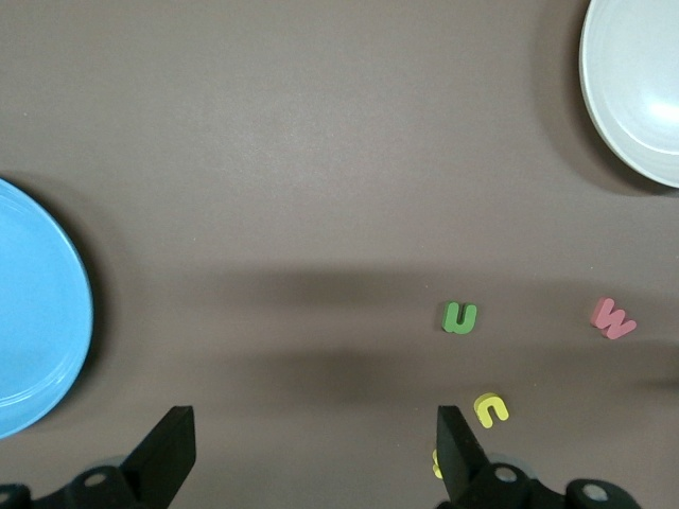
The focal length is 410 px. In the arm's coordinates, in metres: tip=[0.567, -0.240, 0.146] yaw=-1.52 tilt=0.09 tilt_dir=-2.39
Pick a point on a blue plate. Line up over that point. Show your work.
Blue plate: at (46, 296)
Spot straight below the gripper: (317, 308)
Offset right in the image ≈ -0.194 m
Offset up in the image ≈ 0.018 m
Image right, in the arm's axes = (cos(yaw), sin(yaw)) = (cos(-1.52), sin(-1.52)) = (0.051, -0.999)
Image up, in the arm's axes = (-sin(yaw), cos(yaw)) = (0.999, 0.051)
Move = offset right × image right + offset up × image up = -0.194 × (0.051, -0.999) + 0.018 × (0.999, 0.051) = (0.008, 0.195) m
Goal = tip + move = (0.567, -0.240) + (0.008, 0.195) = (0.575, -0.045) m
Distance to move = √(0.008² + 0.195²) = 0.195 m
Lined up to begin with (within 0.02 m)? 0.195 ≥ 0.02, so no
